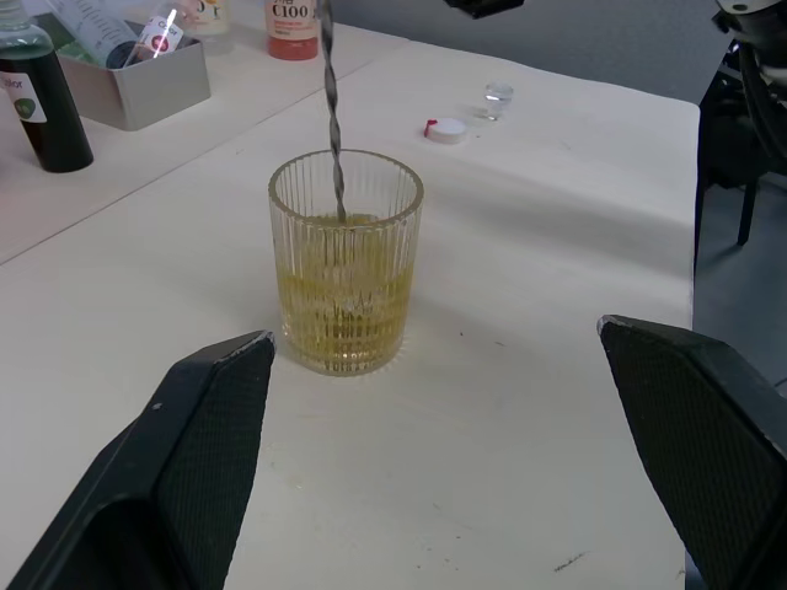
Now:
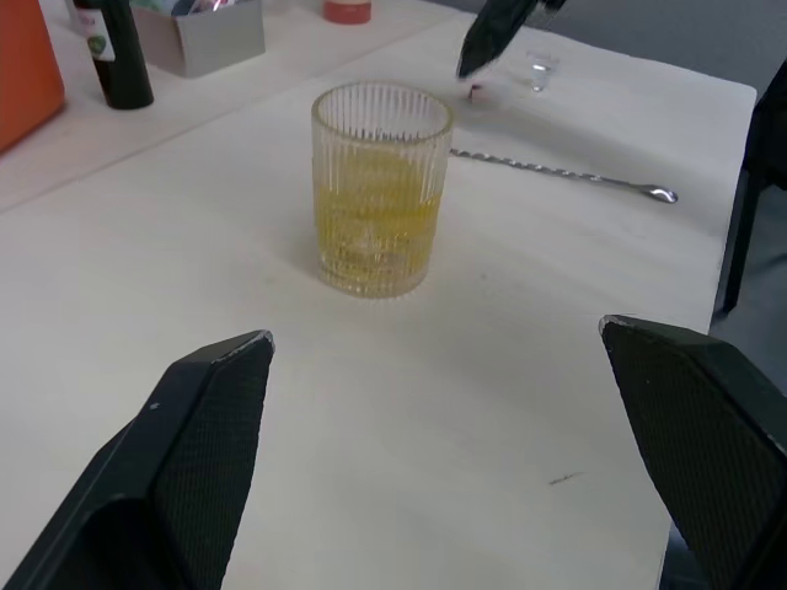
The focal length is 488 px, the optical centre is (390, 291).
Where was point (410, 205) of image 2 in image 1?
[381, 279]
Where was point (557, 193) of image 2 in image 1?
[525, 233]
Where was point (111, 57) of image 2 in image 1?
[42, 119]
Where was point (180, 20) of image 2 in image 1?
[116, 72]
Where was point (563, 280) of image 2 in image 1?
[542, 332]
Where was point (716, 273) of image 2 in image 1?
[689, 308]
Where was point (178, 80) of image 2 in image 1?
[119, 133]
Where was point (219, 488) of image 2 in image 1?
on the gripper
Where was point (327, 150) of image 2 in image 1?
[289, 231]
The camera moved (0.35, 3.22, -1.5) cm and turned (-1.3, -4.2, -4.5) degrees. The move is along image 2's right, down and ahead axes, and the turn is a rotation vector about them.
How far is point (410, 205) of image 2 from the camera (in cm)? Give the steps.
Match in image 1: (381, 279)
Lens distortion: small
With the camera's turn undone = (381, 279) rotated by (1.3, 4.2, 4.5) degrees = (418, 269)
Disparity in y = 269 - 205 = 64 px
Pixels from centre = 269 - 291 = -22 px
Depth = (focal length * move down - pixels from centre * move ahead) / disparity = (488 * 3.22 - (-22) * (-1.5)) / 64 = (1571.36 - 33) / 64 = 1538.36 / 64 = 24.0 cm
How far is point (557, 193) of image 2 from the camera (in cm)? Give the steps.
Match in image 1: (525, 233)
Lens distortion: small
With the camera's turn undone = (525, 233) rotated by (1.3, 4.2, 4.5) degrees = (570, 233)
Disparity in y = 233 - 193 = 40 px
Pixels from centre = 233 - 291 = -58 px
Depth = (focal length * move down - pixels from centre * move ahead) / disparity = (488 * 3.22 - (-58) * (-1.5)) / 40 = (1571.36 - 87) / 40 = 1484.36 / 40 = 37.1 cm
